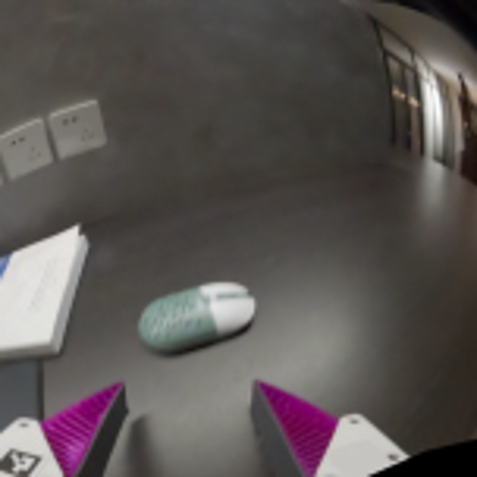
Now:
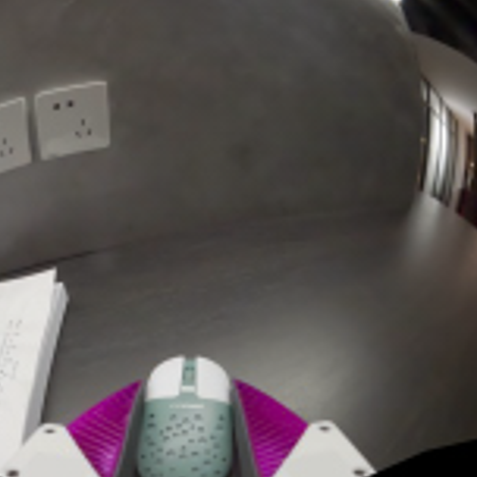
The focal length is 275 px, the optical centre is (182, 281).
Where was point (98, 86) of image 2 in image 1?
[93, 104]
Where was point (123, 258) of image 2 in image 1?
[126, 221]
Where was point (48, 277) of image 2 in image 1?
[74, 231]
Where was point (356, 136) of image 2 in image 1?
[308, 105]
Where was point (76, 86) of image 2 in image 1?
[77, 106]
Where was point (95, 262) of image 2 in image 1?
[106, 226]
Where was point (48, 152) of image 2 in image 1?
[64, 153]
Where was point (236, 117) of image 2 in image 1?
[196, 109]
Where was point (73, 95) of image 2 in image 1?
[76, 113]
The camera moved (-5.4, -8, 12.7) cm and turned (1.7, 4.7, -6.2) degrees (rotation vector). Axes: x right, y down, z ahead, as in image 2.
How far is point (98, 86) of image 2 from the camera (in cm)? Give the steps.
In image 1: (93, 104)
Lens distortion: too large to triangulate
Depth by eye ≈ 25.1 cm
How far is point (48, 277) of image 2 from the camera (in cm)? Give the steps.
In image 1: (74, 231)
Lens distortion: too large to triangulate
Depth by eye ≈ 25.6 cm
